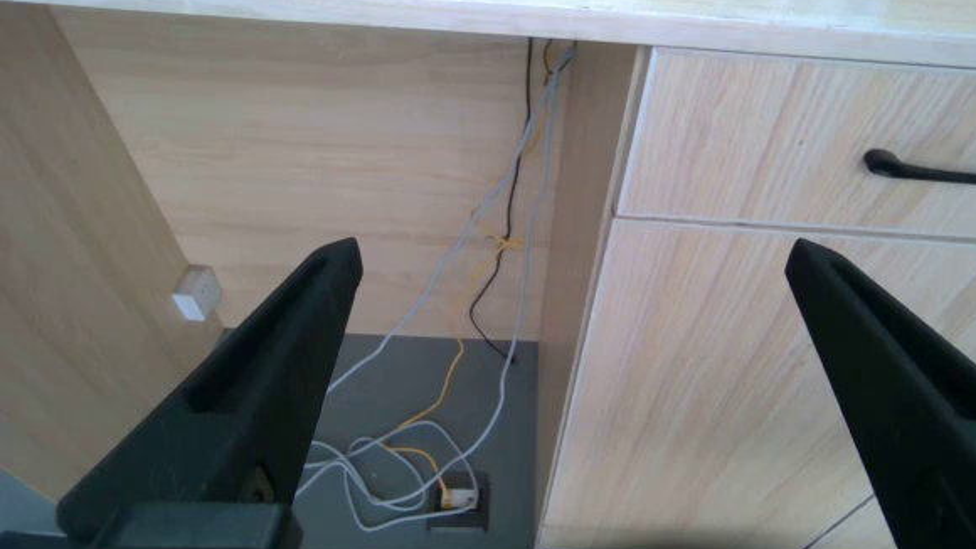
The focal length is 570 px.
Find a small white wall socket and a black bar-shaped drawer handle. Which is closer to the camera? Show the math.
Small white wall socket: at (196, 293), depth ≈ 115.6 cm
Black bar-shaped drawer handle: at (960, 172), depth ≈ 36.3 cm
Comparison: 36.3 < 115.6
Closer to the camera: black bar-shaped drawer handle
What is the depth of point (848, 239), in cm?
42.7
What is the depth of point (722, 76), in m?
0.332
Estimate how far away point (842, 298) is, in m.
0.112
